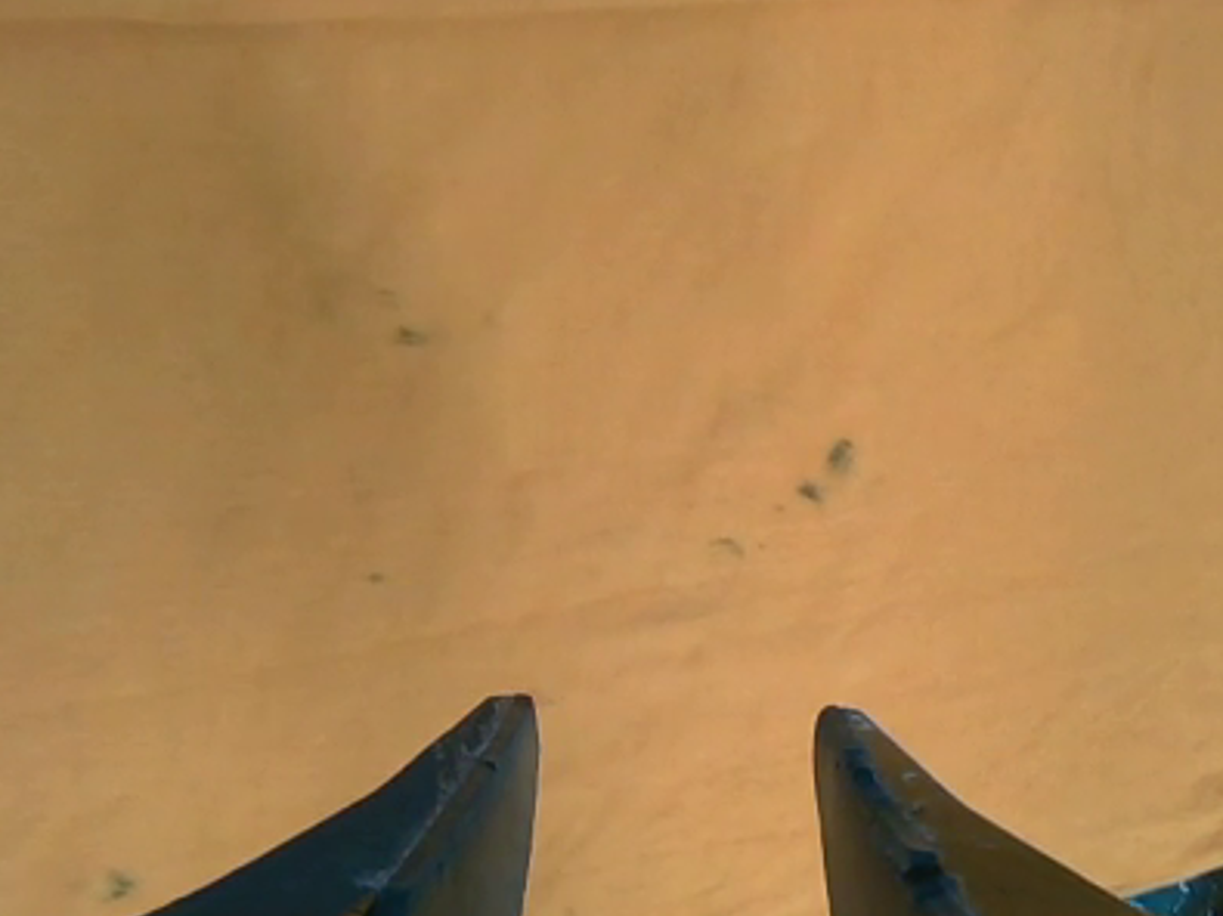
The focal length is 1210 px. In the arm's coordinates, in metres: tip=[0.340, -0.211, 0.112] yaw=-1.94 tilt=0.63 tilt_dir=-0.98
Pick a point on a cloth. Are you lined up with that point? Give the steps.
Cloth: pixel (1038, 289)
Going straight down, the gripper lands at: (483, 505)
Offset right in the image ≈ 0.123 m
Offset up in the image ≈ 0.037 m
Image right, in the arm's axes = (cos(yaw), sin(yaw)) = (cos(-1.94), sin(-1.94)) = (-0.361, -0.933)
Image up, in the arm's axes = (-sin(yaw), cos(yaw)) = (0.933, -0.361)
Move = offset right × image right + offset up × image up = 0.123 × (-0.361, -0.933) + 0.037 × (0.933, -0.361) = (-0.010, -0.128) m
Target = tip + move = (0.340, -0.211) + (-0.010, -0.128) = (0.330, -0.339) m
Length of the move = √((-0.010)² + (-0.128)²) = 0.128 m
Lined up (within 0.02 m)? 0.128 ≥ 0.02, so no
